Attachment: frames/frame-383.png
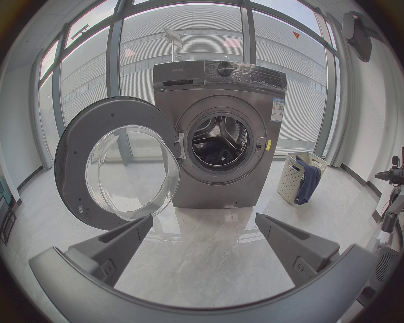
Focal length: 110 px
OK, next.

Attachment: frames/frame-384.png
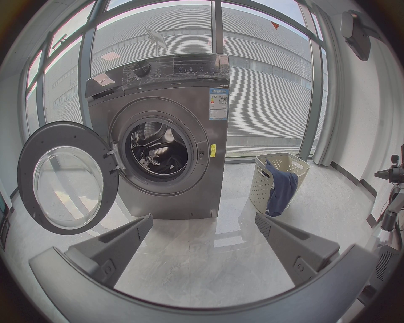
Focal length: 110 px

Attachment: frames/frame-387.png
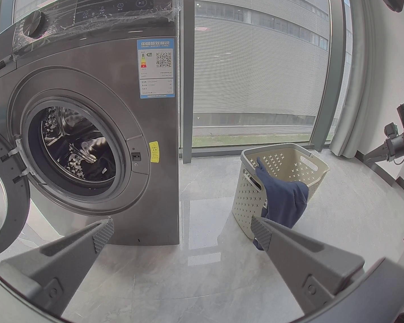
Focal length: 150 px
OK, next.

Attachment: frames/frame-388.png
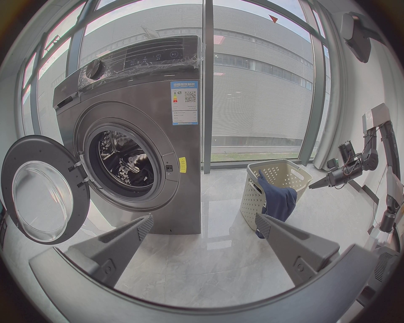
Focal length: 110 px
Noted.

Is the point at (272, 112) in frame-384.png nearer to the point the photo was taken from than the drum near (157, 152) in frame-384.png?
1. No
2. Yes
1
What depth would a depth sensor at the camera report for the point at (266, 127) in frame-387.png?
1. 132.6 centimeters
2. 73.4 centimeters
1
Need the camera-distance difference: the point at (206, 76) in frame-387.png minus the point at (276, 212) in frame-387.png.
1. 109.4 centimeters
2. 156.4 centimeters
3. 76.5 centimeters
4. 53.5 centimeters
4
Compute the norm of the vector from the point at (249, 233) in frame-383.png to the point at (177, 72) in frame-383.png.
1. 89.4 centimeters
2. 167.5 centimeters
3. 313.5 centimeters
1
